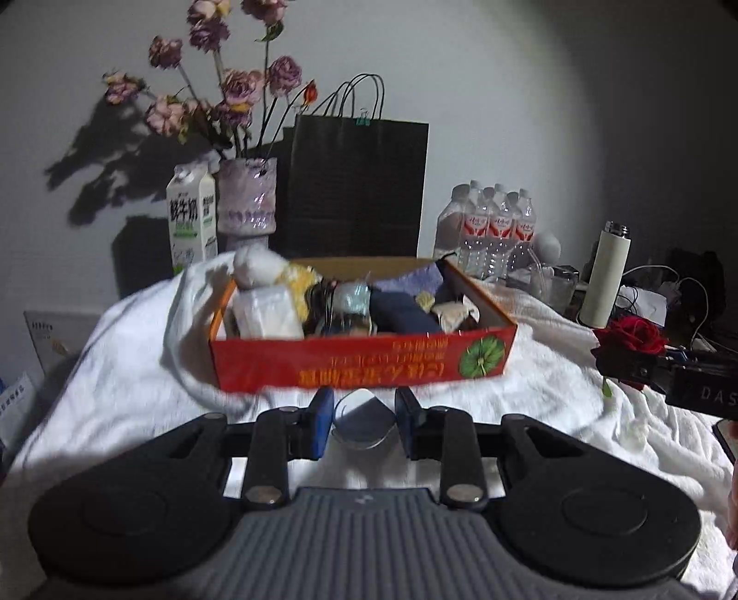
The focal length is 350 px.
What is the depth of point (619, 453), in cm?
24.1
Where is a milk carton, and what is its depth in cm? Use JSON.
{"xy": [190, 190], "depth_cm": 51.1}
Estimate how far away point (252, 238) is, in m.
0.61
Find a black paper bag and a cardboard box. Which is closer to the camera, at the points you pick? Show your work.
Black paper bag: at (352, 199), depth ≈ 60.5 cm
Cardboard box: at (377, 361), depth ≈ 33.3 cm
Comparison: 33.3 < 60.5
Closer to the camera: cardboard box
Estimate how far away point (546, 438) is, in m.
0.08
